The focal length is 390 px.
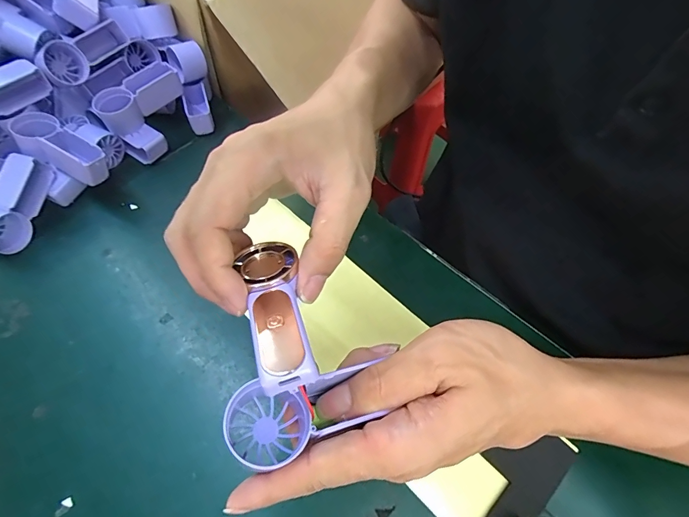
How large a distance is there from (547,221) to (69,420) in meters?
0.404

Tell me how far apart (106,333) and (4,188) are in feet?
0.565

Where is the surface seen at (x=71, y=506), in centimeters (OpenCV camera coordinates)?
(-19.0, 17.3, 26.2)

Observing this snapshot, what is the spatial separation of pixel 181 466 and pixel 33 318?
0.190 metres

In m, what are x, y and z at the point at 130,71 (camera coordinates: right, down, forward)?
(-0.245, -0.213, 0.435)

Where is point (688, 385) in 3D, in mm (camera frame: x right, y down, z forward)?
(190, 71, 217)

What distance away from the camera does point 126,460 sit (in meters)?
0.281

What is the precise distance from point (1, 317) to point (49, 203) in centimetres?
11.8

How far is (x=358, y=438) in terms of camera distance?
171mm

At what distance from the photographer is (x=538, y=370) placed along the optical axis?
0.186m

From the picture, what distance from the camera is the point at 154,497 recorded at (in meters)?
0.268

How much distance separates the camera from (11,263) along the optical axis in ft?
1.166

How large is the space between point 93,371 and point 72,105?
0.305 m

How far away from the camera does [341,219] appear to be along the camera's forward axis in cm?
19.8

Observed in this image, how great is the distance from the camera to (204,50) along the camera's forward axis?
17.26 inches

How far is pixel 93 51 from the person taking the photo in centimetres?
40.3

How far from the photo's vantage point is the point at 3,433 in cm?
28.5

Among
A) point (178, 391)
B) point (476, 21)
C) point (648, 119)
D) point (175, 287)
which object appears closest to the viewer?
point (648, 119)

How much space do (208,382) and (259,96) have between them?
0.372 m

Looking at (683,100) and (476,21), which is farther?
(476,21)

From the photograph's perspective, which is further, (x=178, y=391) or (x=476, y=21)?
(x=178, y=391)

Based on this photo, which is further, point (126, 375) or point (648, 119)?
point (126, 375)

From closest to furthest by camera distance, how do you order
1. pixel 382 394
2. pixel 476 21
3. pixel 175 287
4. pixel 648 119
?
1. pixel 382 394
2. pixel 648 119
3. pixel 476 21
4. pixel 175 287
